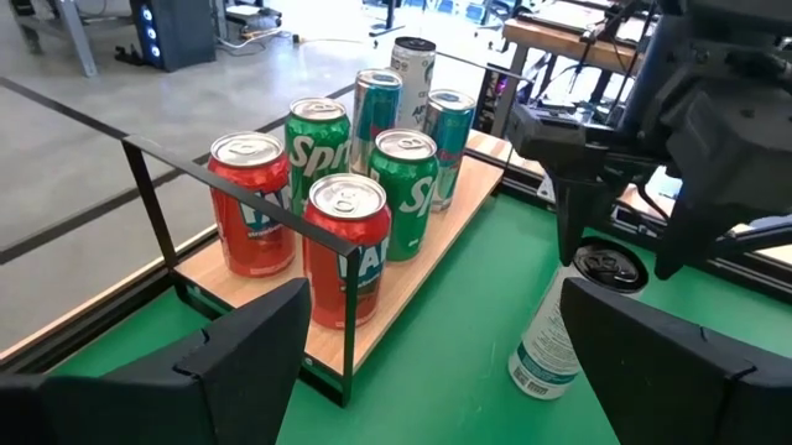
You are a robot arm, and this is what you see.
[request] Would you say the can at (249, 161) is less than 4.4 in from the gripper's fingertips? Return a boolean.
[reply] False
